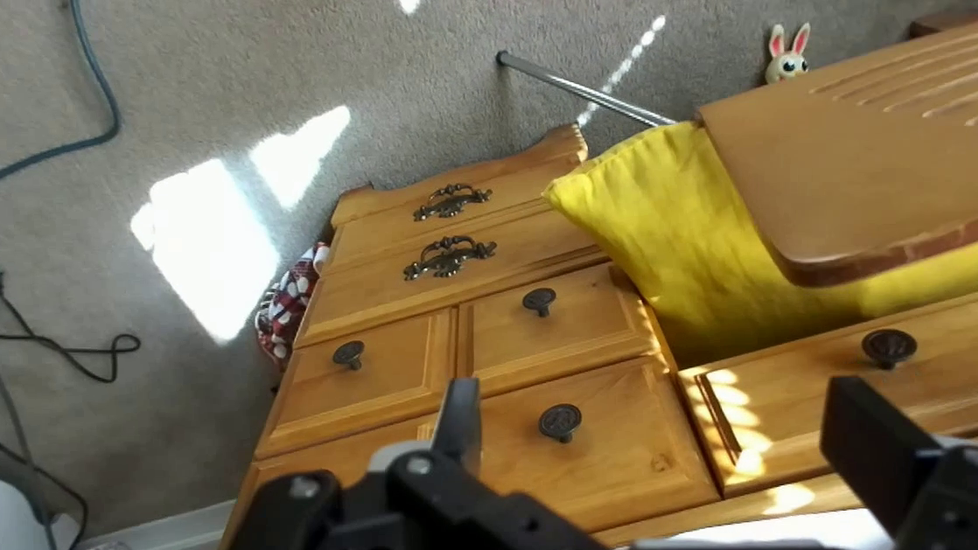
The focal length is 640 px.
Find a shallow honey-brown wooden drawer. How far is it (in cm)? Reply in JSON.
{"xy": [343, 396], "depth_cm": 57.3}
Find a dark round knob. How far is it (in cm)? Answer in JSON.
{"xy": [887, 344], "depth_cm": 42.9}
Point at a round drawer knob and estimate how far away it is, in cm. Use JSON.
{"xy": [561, 421], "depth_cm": 45.2}
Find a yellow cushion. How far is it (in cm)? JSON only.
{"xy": [650, 195], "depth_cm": 53.3}
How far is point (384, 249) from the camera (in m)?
0.795
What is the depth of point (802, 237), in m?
0.261
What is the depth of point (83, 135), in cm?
92.5
